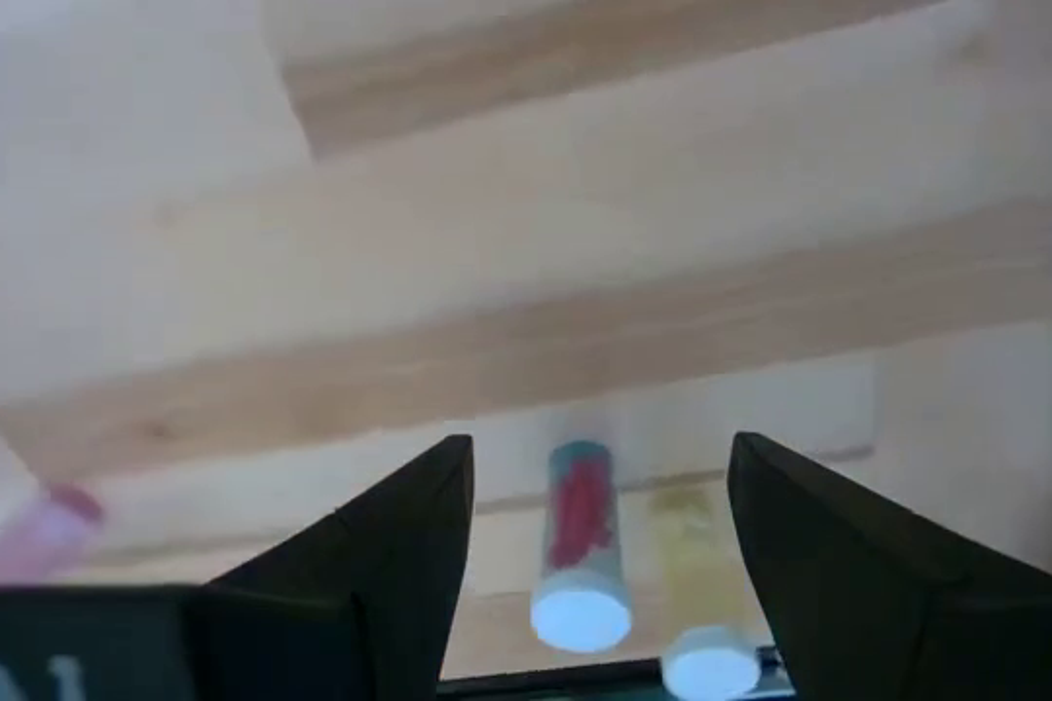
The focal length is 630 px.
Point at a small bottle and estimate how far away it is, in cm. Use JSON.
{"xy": [579, 604], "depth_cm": 16.4}
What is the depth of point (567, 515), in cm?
18.5
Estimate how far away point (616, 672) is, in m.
0.276
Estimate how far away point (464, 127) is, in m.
0.156
